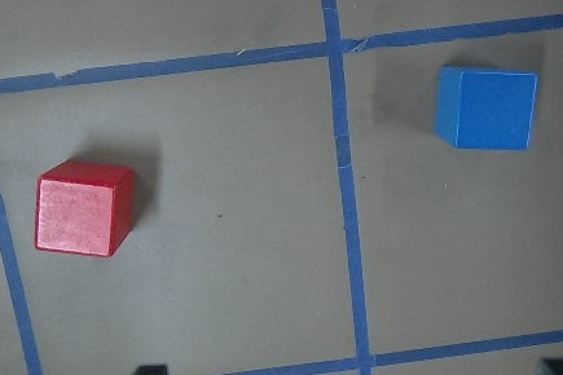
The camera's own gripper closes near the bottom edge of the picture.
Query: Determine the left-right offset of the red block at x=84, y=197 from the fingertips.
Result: 148 millimeters left
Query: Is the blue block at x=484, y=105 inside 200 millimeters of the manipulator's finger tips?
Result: no
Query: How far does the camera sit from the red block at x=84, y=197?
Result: 372 millimeters
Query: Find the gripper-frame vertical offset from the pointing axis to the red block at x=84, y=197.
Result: 10 millimeters up
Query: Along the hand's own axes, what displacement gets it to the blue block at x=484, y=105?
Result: 100 millimeters right, 66 millimeters up, 223 millimeters forward
